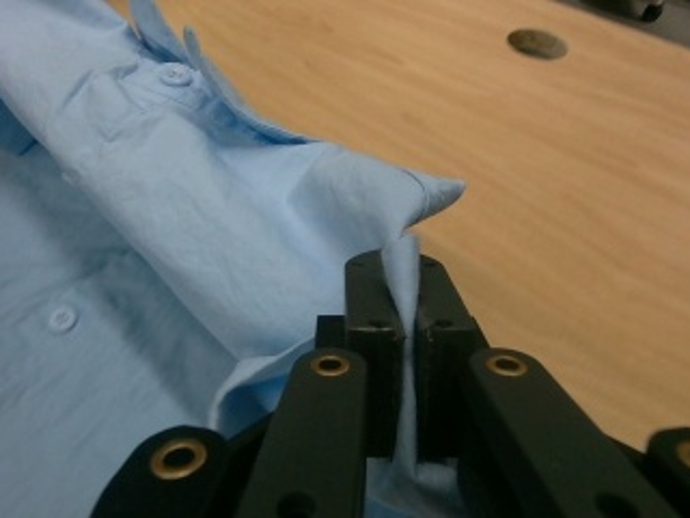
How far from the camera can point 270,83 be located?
33.0 centimetres

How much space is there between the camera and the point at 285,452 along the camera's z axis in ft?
0.177

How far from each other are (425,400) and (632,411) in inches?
6.56

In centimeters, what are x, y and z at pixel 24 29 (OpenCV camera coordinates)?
(-14.4, -10.3, 20.9)

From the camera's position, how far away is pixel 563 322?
0.729 ft

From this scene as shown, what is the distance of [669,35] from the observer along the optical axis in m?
1.599

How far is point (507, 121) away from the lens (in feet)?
1.036

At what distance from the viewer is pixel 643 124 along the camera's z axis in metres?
0.322

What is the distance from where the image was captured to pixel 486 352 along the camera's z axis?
0.244 feet

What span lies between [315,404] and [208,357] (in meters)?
0.148

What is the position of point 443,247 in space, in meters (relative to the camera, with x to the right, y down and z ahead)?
(0.052, -0.006, 0.247)

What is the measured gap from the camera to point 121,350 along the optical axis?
0.657 feet

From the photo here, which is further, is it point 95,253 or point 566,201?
point 566,201

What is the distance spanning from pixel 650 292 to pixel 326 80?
0.798 feet

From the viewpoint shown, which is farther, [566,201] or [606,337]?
[566,201]

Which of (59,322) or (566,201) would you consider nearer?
(59,322)

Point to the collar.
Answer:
(175, 59)

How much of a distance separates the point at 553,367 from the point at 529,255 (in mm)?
63
